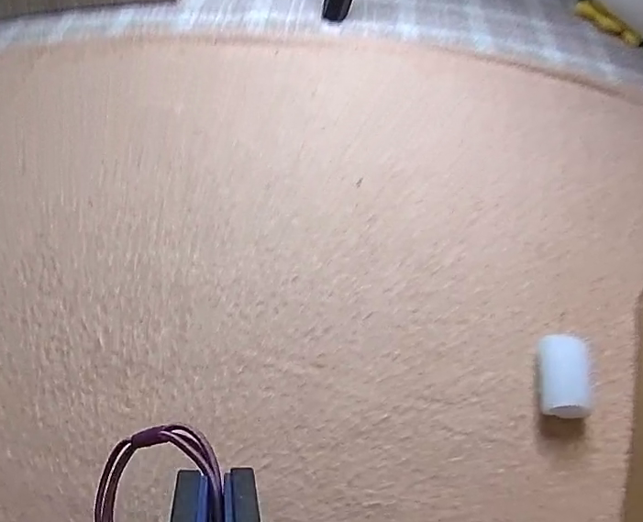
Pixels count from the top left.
Roughly how much farther back than the point at <622, 431> is the point at <69, 140>? I need it in metres. Leave out the unit. -> 0.091
Is it more than 0.3m from the camera to the point at <129, 389>? Answer yes or no. -> No.
Camera-to-point at <388, 515> range? I need it in metres. Leave out the unit. -> 0.172
Which of these is closer to the viewer: the point at <499, 216> or the point at <370, 390>? -> point at <370, 390>
Find the distance between the point at <193, 43> and the camera. I need it in metres. Leave out the unit. -> 0.330
